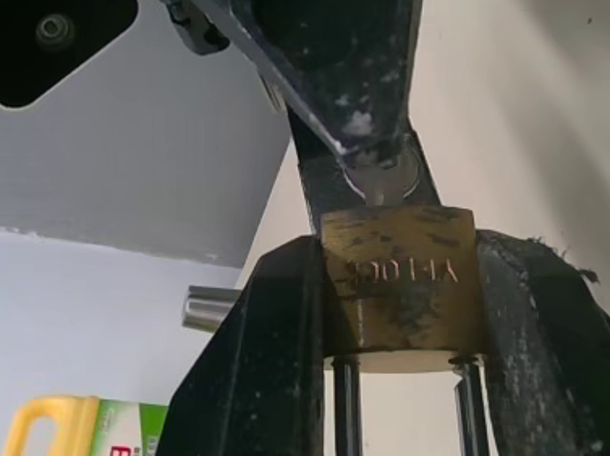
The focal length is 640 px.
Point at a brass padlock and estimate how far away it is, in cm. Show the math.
Location: (403, 306)
Endpoints: (334, 289), (482, 287)
Apparent size = √((482 - 334)² + (289 - 287)²) = 148 px
Real size ≈ 2.1 cm
Distance from the camera = focal length × real size / apparent size = 640 × 2.1 / 148 = 9.1 cm
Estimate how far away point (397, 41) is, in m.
0.077
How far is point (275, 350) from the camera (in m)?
0.069
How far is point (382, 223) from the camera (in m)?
0.090
